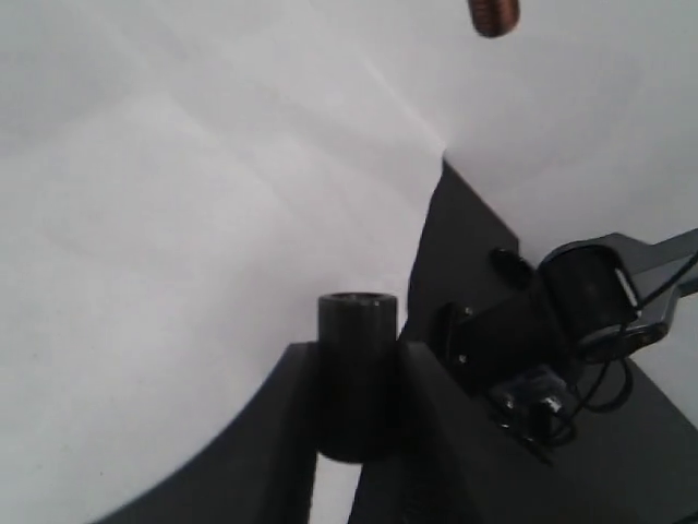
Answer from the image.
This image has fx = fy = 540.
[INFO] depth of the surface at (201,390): 32 cm
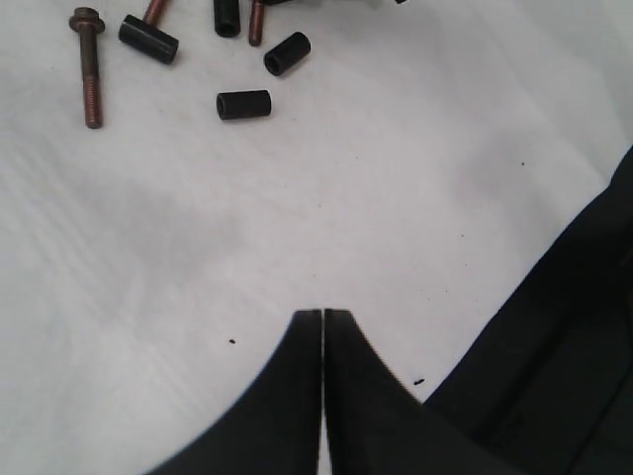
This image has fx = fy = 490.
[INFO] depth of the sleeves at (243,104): 33 cm
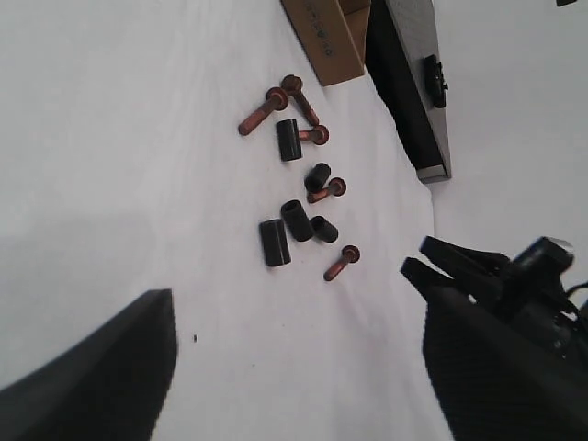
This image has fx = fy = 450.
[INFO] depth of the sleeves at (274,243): 34 cm
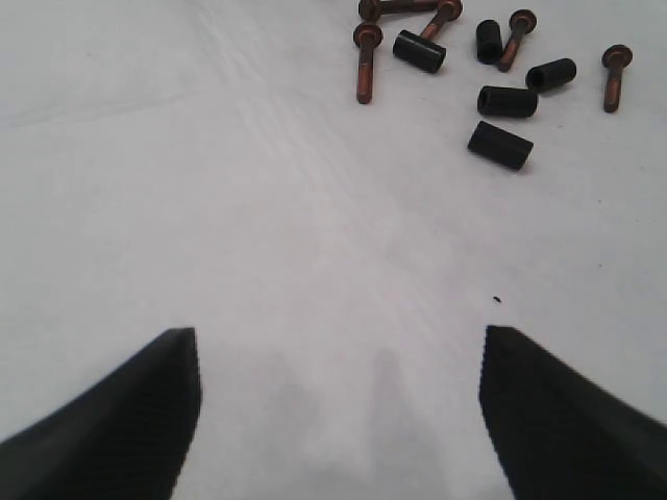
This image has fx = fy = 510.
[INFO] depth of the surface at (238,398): 20 cm
